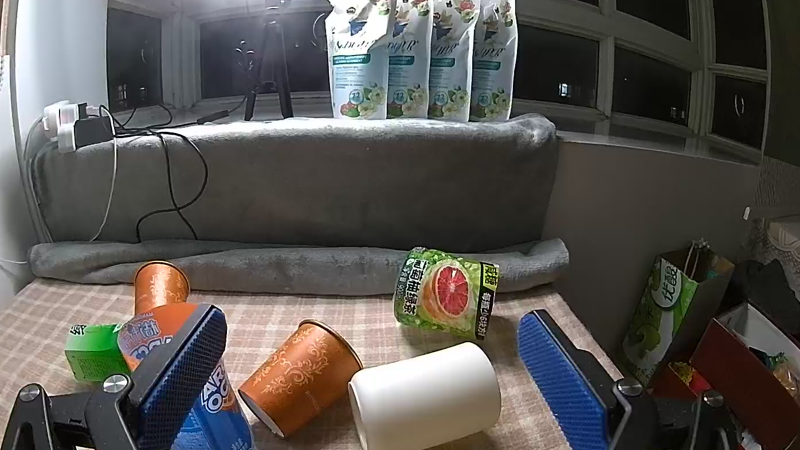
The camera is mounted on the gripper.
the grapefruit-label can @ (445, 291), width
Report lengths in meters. 0.094 meters.
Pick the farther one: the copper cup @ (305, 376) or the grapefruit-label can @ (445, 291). The grapefruit-label can.
